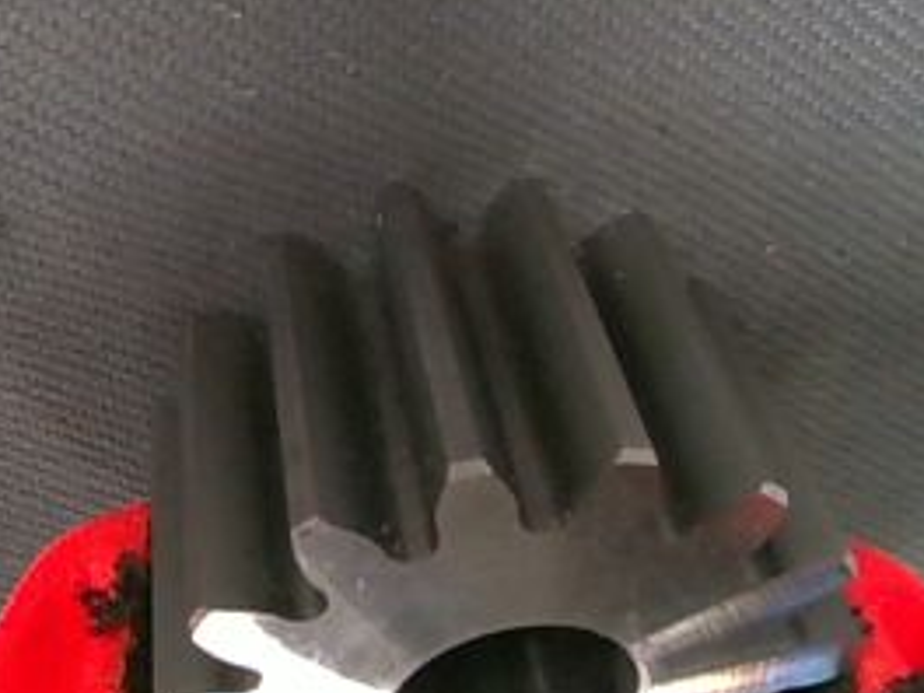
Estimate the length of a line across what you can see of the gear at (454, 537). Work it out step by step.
Physical span ≈ 3.9 cm
Edges: (155, 545), (830, 529)
Apparent span = √((830 − 155)² + (545 − 529)²) = 675 px
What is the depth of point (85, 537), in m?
0.09
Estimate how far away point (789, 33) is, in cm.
8.3
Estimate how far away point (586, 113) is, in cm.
8.6
